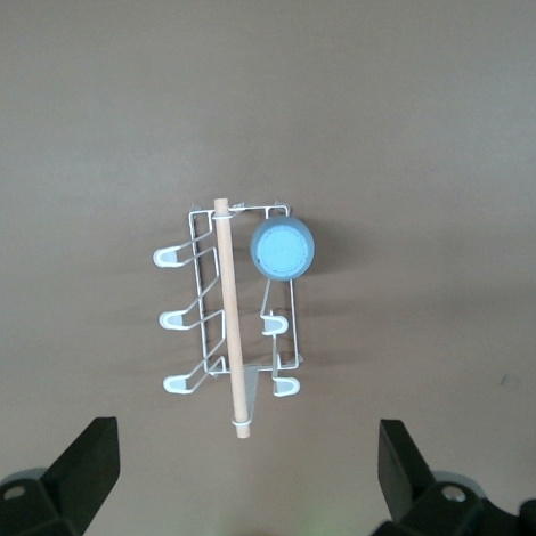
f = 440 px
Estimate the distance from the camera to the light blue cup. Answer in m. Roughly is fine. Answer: ~0.44m.
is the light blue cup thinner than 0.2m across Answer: Yep.
